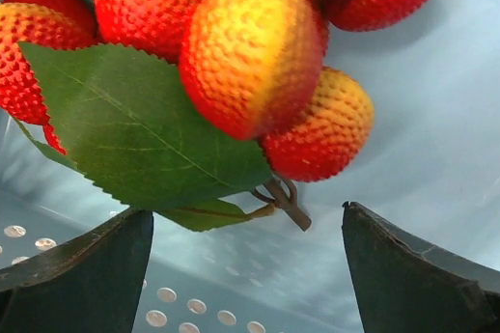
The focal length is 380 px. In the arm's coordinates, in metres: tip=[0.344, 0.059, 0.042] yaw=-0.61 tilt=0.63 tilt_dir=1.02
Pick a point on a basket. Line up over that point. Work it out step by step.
Basket: pixel (247, 312)
Where the gripper would land: (248, 190)
Error right in the image ≈ 0.000 m
Error up in the image ≈ -0.062 m
Image right, in the arm's axes = (cos(yaw), sin(yaw)) = (cos(-0.61), sin(-0.61)) = (0.820, -0.573)
Image up, in the arm's axes = (-sin(yaw), cos(yaw)) = (0.573, 0.820)
Move = error right * image right + error up * image up = 0.000 * (0.820, -0.573) + (-0.062) * (0.573, 0.820) = (-0.036, -0.051) m
Goal = tip + move = (0.344, 0.059) + (-0.036, -0.051) = (0.308, 0.008) m
Length of the move = sqrt((-0.036)^2 + (-0.051)^2) = 0.062 m
Lined up before the move (within 0.02 m)? 0.062 >= 0.02, so no
